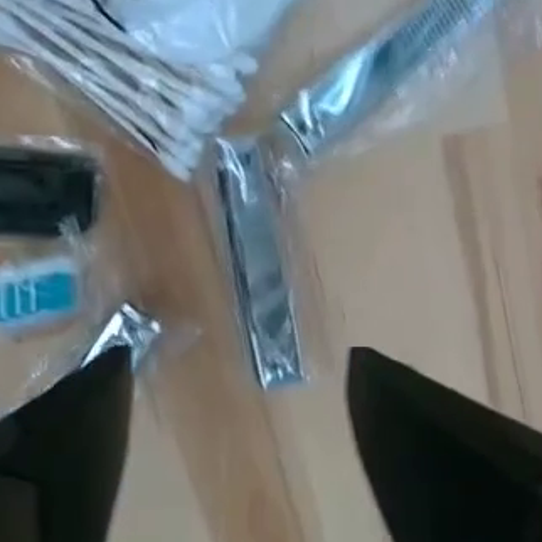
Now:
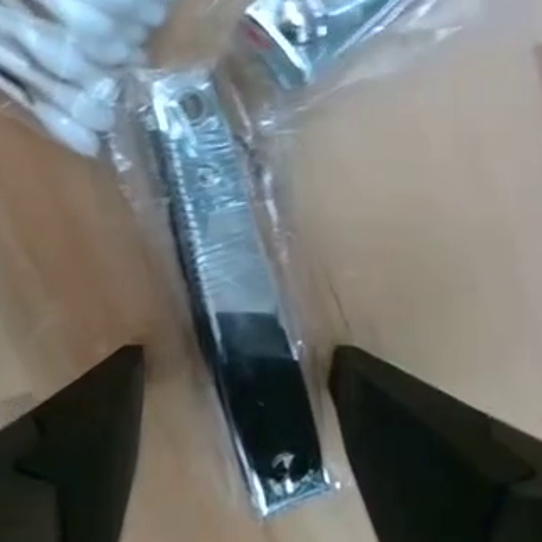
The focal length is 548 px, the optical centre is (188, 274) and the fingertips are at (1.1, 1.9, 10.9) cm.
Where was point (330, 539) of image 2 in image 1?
[299, 413]
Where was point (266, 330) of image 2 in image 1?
[274, 283]
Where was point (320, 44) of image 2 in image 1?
[319, 136]
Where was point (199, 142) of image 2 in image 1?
[247, 179]
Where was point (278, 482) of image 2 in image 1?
[274, 371]
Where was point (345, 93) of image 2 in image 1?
[332, 160]
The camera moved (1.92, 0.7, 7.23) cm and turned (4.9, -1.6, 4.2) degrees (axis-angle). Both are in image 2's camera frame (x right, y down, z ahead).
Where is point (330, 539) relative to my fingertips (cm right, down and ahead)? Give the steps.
Same point in image 1: (299, 413)
Lens distortion: small
With the camera's turn undone = (299, 413) rotated by (-4.9, 1.6, -4.2) degrees = (330, 456)
Disparity in y = 456 - 539 = -83 px
Pixels from centre = 456 - 274 = 182 px
Depth = (focal length · move down - pixels from centre · move ahead) / disparity = (548 · 0.7 - 182 · 7.23) / (-83) = (383.6 - 1315.86) / (-83) = -932.26 / (-83) = 11.2 cm
Right of the camera = (x - centre x) · depth / focal length = (330 - 188) · 11.2 / 548 = 2.9 cm
Down from the camera = (y - centre y) · depth / focal length = (539 - 274) · 11.2 / 548 = 5.4 cm
Offset = (right, down, depth) - fingertips = (2.9, 5.4, 11.2) - (1.1, 1.9, 10.9) = (1.8, 3.5, 0.3) cm
Between the fingers? no
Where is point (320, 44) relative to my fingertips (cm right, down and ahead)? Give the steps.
Same point in image 1: (319, 136)
Lens distortion: small
With the camera's turn undone = (319, 136) rotated by (-4.9, 1.6, -4.2) degrees = (324, 175)
Disparity in y = 175 - 44 = 131 px
Pixels from centre = 175 - 274 = -99 px
Depth = (focal length · move down - pixels from centre · move ahead) / disparity = (548 · 0.7 - (-99) · 7.23) / 131 = (383.6 - (-715.77)) / 131 = 1099.37 / 131 = 8.4 cm
Right of the camera = (x - centre x) · depth / focal length = (320 - 188) · 8.4 / 548 = 2.0 cm
Down from the camera = (y - centre y) · depth / focal length = (44 - 274) · 8.4 / 548 = -3.5 cm
Offset = (right, down, depth) - fingertips = (2.0, -3.5, 8.4) - (1.1, 1.9, 10.9) = (0.9, -5.4, -2.5) cm
Between the fingers? no
